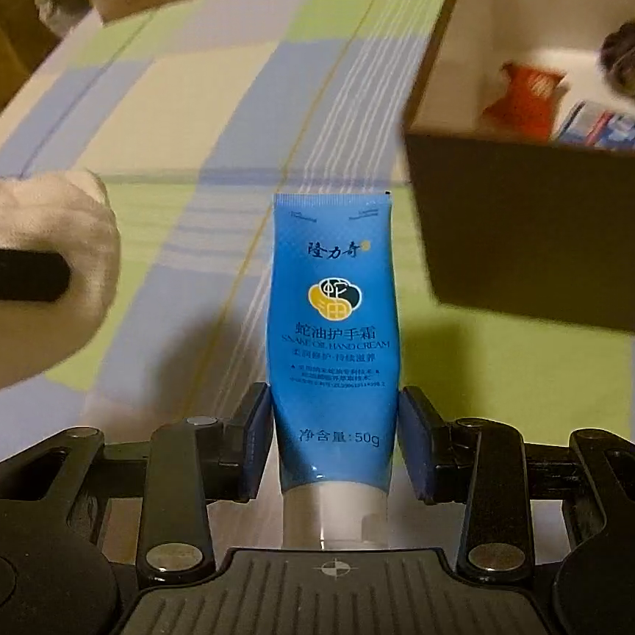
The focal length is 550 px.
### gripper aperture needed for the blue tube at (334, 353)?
3.7 cm

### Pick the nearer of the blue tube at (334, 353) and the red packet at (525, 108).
the blue tube

